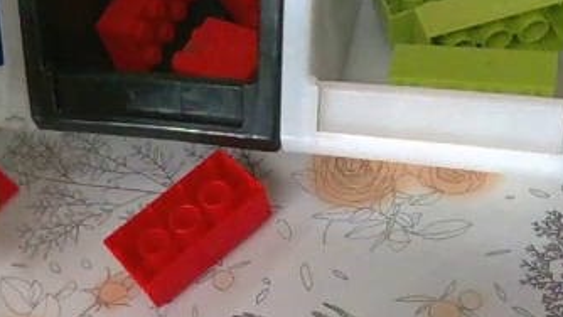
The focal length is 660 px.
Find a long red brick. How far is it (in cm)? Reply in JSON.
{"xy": [189, 226], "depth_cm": 27.1}
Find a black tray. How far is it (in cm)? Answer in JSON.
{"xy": [159, 105], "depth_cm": 28.4}
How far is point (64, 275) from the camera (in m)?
0.297
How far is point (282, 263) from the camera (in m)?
0.275
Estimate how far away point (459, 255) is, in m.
0.259
